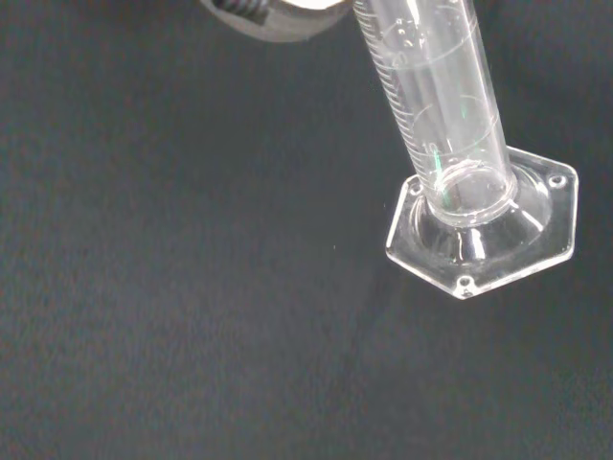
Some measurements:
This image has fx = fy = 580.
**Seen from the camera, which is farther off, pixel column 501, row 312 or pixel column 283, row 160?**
pixel column 501, row 312

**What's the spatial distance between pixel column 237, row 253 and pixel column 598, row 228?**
23.3 cm

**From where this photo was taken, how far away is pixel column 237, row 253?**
32.1 cm

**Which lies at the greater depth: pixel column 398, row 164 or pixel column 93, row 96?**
pixel column 398, row 164

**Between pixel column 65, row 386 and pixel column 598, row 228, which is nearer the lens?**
pixel column 65, row 386

